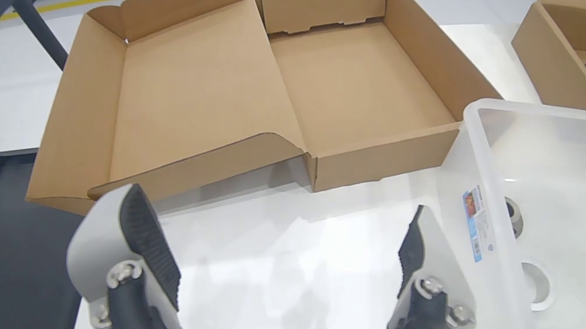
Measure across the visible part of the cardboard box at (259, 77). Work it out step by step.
Real size ≈ 44.0 cm
Endpoints: (55, 97), (466, 58)
Size in pixels = √((466 - 55)² + (97 - 58)²) = 413 px
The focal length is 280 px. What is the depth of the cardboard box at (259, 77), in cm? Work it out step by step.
Depth = focal length · real size / size in pixels = 280 · 44.0 / 413 = 29.8 cm
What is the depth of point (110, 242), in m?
0.088
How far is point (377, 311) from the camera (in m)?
0.238
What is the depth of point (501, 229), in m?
0.182
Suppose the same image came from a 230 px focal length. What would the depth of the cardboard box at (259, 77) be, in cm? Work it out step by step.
Depth = focal length · real size / size in pixels = 230 · 44.0 / 413 = 24.5 cm
